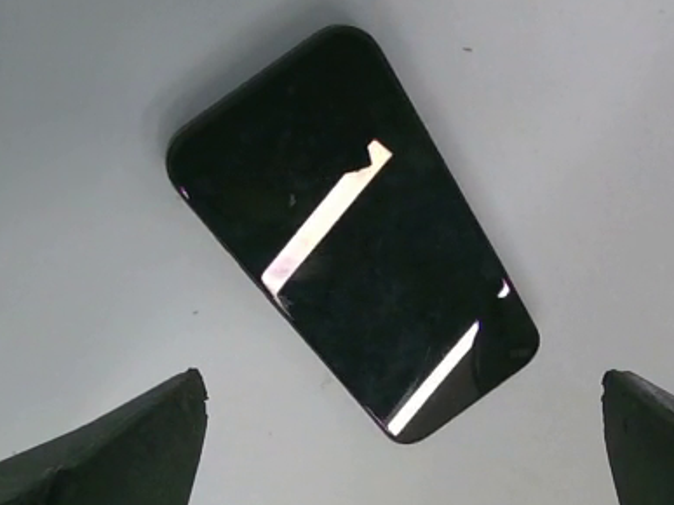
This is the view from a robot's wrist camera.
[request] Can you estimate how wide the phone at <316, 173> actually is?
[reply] It's about 72mm across.
